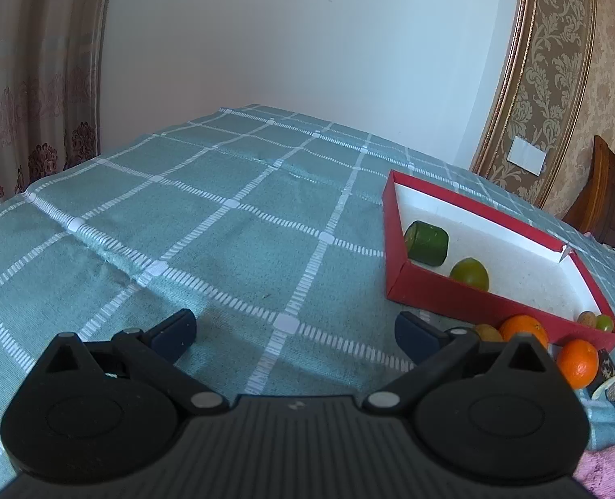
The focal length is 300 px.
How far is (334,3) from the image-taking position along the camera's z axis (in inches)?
24.58

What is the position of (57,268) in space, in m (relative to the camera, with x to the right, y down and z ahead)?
(-0.163, 0.014, 0.148)

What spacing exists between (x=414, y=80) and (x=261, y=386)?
89.9 cm

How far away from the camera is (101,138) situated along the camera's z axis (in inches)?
31.45

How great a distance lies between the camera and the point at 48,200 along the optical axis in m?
0.197

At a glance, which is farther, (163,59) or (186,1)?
(163,59)

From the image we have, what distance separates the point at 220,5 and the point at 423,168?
0.703 meters

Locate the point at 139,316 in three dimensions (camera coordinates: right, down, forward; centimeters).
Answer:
(-9.0, 3.7, 14.4)

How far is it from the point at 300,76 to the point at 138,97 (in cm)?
50.6

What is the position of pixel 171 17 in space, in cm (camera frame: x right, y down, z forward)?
(-38.5, -67.0, 61.3)

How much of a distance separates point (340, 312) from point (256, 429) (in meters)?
0.140

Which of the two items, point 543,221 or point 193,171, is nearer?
point 193,171

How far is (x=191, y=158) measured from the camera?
1.063ft

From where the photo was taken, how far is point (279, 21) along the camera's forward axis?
65.4 centimetres

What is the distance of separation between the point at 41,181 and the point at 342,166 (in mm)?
384

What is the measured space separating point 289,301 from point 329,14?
82.0 cm

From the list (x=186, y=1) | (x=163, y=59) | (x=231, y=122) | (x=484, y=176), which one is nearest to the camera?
(x=231, y=122)

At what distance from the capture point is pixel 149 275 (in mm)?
171

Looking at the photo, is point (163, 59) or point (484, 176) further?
point (484, 176)

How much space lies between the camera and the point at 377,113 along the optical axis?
0.811 metres

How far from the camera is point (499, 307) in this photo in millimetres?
184

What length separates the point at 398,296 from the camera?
0.203 metres

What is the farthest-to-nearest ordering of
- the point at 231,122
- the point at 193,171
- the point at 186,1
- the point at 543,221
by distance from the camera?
the point at 186,1, the point at 543,221, the point at 231,122, the point at 193,171
